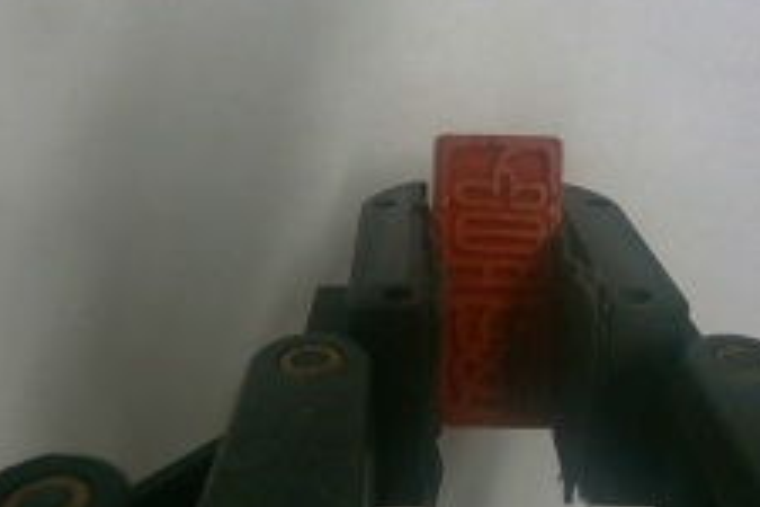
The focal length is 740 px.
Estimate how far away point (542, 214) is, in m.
0.09
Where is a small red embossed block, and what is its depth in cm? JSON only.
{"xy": [498, 170], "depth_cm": 9.0}
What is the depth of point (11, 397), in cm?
13.1
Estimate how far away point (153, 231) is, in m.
0.13
